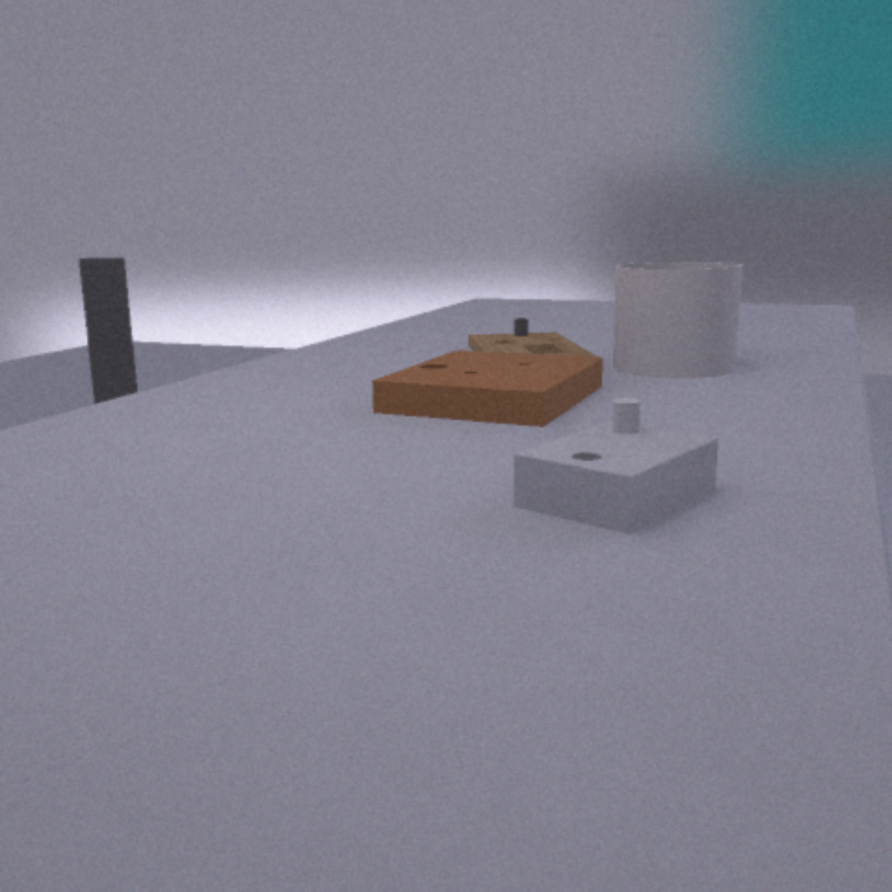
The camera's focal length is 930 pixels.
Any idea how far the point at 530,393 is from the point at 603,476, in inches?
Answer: 7.4
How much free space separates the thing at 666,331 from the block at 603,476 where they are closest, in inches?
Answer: 10.4
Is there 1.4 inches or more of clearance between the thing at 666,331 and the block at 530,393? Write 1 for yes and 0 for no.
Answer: 1
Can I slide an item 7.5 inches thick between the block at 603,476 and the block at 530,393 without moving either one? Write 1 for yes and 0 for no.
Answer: 0
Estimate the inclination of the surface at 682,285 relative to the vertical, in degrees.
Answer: 0
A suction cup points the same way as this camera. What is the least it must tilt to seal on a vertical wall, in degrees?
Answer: 14
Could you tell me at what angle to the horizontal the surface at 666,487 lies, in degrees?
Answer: 90
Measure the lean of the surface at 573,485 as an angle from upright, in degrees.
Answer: 0
